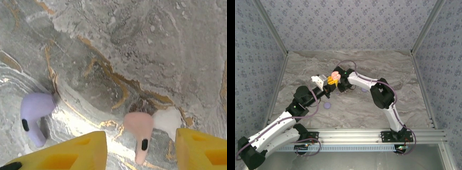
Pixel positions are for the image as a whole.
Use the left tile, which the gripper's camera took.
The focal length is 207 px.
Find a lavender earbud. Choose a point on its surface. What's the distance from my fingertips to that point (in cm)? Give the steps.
Where the fingertips would meet: at (141, 139), depth ≈ 9.3 cm
Lavender earbud: at (35, 116), depth ≈ 10.5 cm
Forward = object depth - fingertip depth = 10.5 - 9.3 = 1.2 cm
Right of the fingertips ≈ -5.4 cm
Down from the fingertips ≈ -0.7 cm
Straight-line distance = sqrt(forward^2 + right^2 + down^2) = sqrt(1.2^2 + (-5.4)^2 + (-0.7)^2) = 5.6 cm
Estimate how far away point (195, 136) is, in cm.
8.1
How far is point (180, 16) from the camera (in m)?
0.11
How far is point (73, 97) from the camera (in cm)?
11.5
